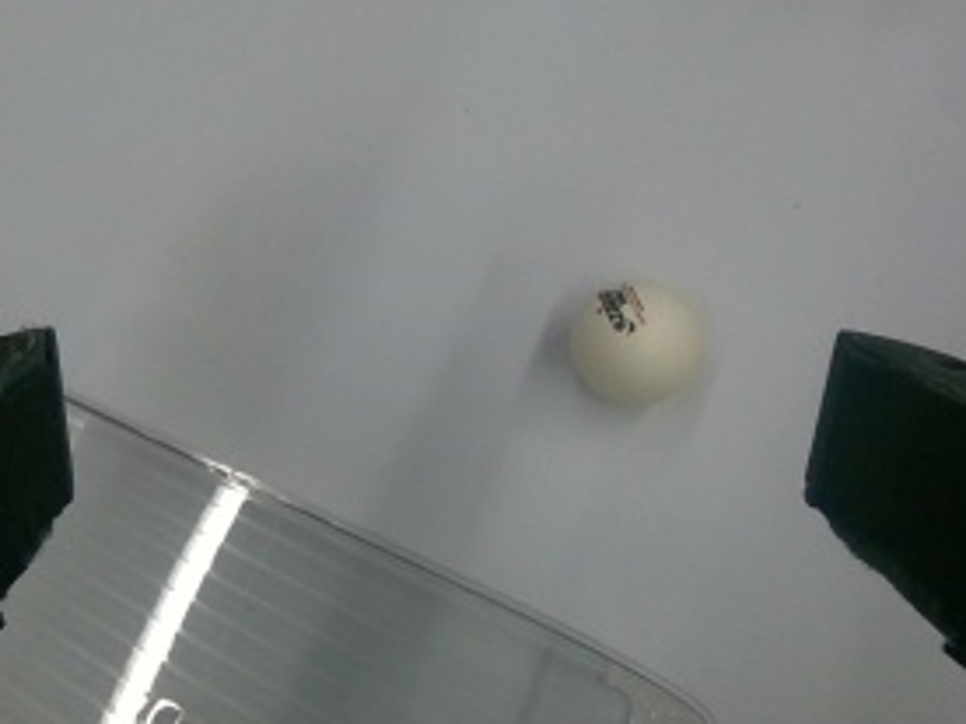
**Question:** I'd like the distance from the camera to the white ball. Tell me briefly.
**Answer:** Maybe 229 millimeters.

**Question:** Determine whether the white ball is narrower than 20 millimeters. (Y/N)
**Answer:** N

